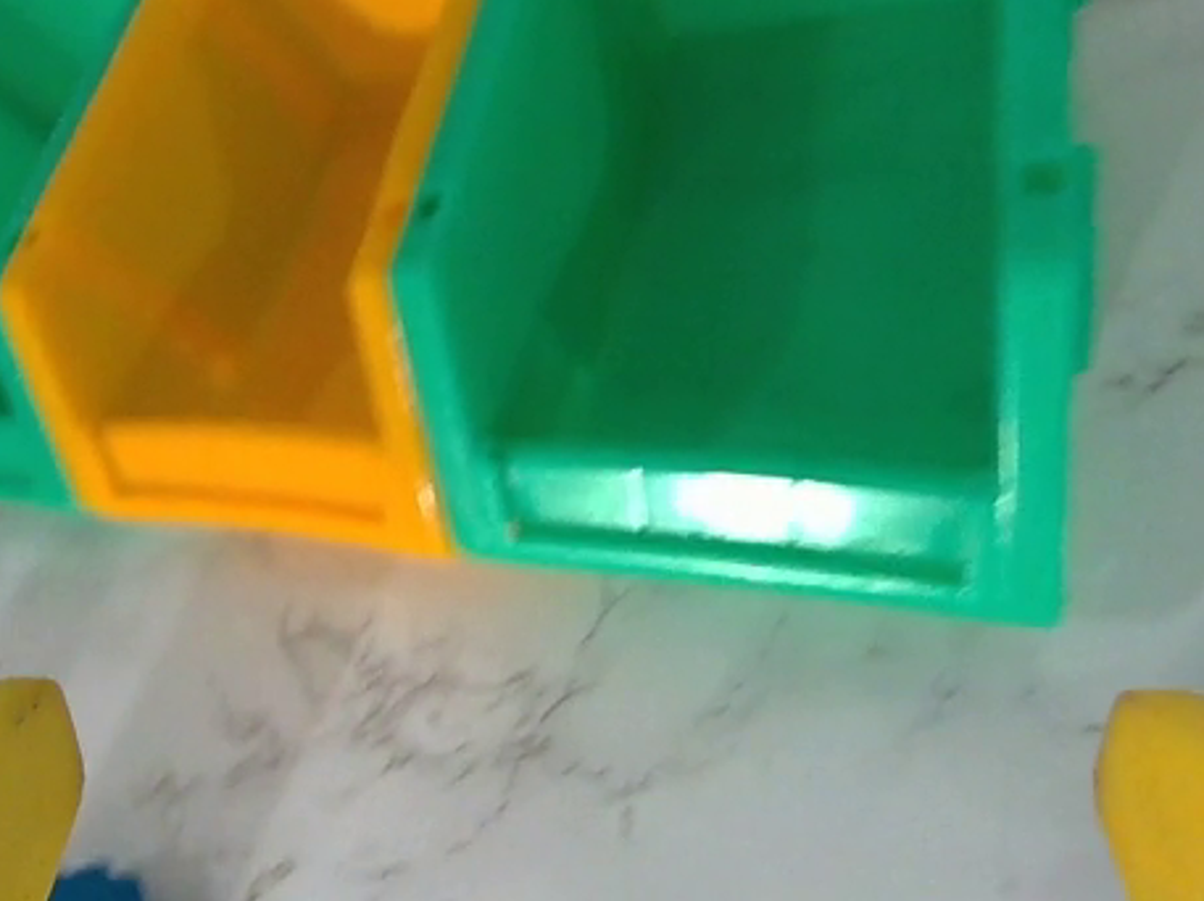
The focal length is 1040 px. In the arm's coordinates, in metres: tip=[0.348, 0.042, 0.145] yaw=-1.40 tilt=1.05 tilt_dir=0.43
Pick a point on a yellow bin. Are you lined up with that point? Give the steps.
Yellow bin: pixel (193, 293)
Where the gripper would land if lowered vertically: (876, 873)
Error right in the picture: about -0.159 m
Error up in the picture: about 0.146 m
Picture right, in the arm's axes = (cos(yaw), sin(yaw)) = (cos(-1.40), sin(-1.40)) = (0.170, -0.985)
Picture up, in the arm's axes = (-sin(yaw), cos(yaw)) = (0.985, 0.170)
Move = error right * picture right + error up * picture up = -0.159 * (0.170, -0.985) + 0.146 * (0.985, 0.170) = (0.117, 0.181) m
New position = tip + move = (0.348, 0.042) + (0.117, 0.181) = (0.465, 0.223) m
Distance to move = sqrt(0.117^2 + 0.181^2) = 0.216 m
Lined up (within 0.02 m)? 0.216 >= 0.02, so no
